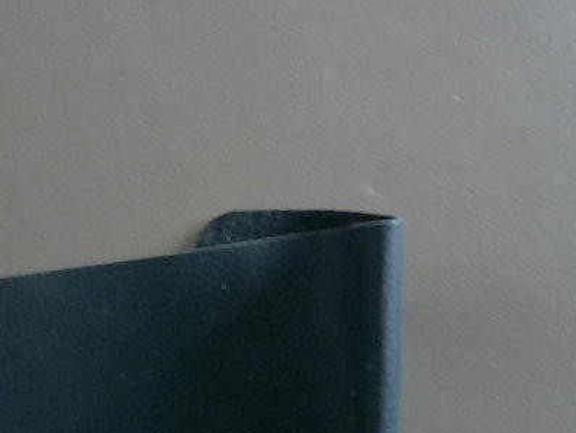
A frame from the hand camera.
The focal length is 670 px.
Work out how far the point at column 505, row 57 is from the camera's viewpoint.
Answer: Depth: 164mm.
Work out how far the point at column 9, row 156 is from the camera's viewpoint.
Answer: Depth: 182mm.
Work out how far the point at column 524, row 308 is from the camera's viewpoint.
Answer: Depth: 165mm.
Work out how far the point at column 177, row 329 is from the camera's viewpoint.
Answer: Depth: 171mm.
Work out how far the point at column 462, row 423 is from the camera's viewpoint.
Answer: Depth: 166mm.
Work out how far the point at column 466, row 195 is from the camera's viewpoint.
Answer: Depth: 166mm.
